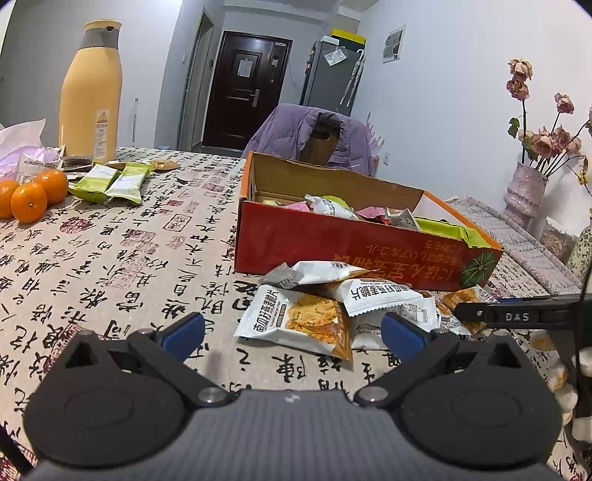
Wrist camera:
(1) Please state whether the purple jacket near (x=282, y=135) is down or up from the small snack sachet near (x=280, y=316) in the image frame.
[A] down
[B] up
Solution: B
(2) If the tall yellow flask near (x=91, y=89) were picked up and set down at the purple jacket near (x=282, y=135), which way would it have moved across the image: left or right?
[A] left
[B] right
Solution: B
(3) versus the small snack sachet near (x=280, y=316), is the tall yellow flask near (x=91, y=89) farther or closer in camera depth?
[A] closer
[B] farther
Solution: B
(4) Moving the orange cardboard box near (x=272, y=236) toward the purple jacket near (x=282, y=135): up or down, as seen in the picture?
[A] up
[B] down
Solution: A
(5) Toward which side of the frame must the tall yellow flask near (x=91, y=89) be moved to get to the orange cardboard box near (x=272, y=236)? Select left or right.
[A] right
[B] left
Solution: A
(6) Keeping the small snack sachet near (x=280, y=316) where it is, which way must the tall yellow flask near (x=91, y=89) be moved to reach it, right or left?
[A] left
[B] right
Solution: B
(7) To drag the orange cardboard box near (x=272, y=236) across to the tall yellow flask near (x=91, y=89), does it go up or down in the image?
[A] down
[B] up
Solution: B
